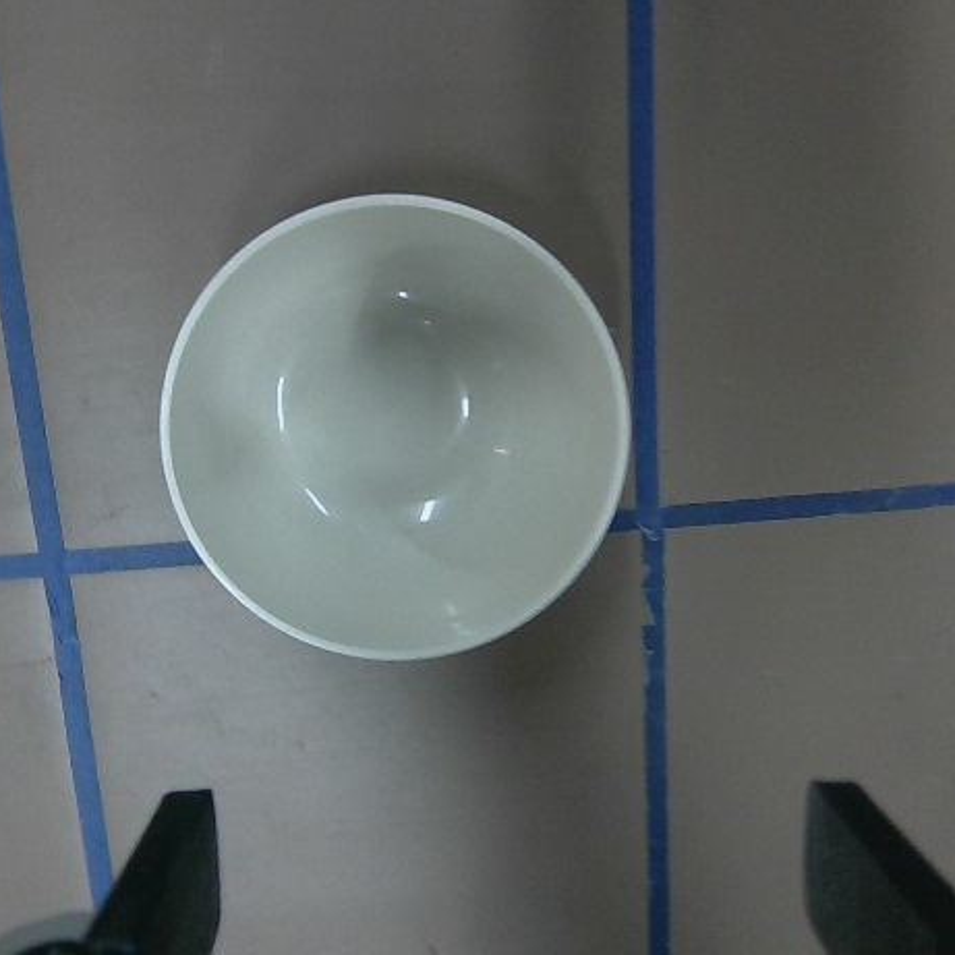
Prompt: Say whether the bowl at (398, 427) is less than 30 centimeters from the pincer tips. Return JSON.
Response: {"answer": true}

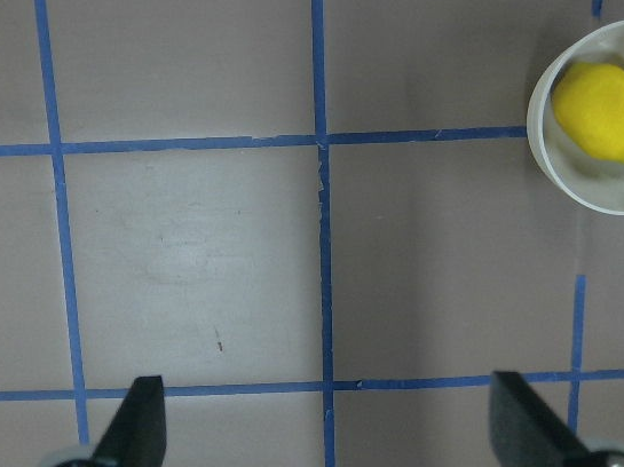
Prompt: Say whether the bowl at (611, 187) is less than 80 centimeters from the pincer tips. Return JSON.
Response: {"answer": true}

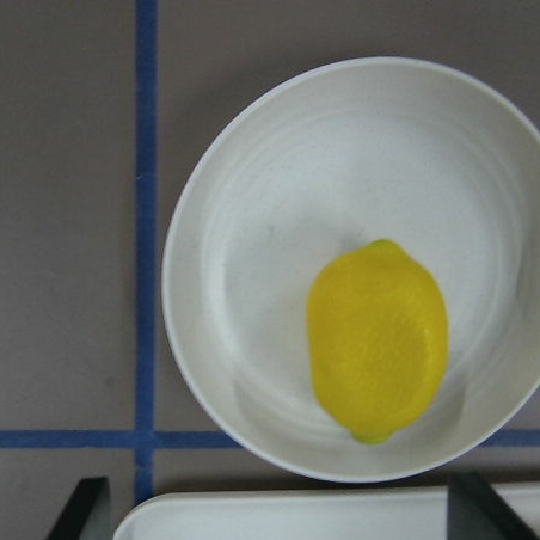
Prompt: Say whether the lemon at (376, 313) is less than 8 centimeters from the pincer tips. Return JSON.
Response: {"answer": false}

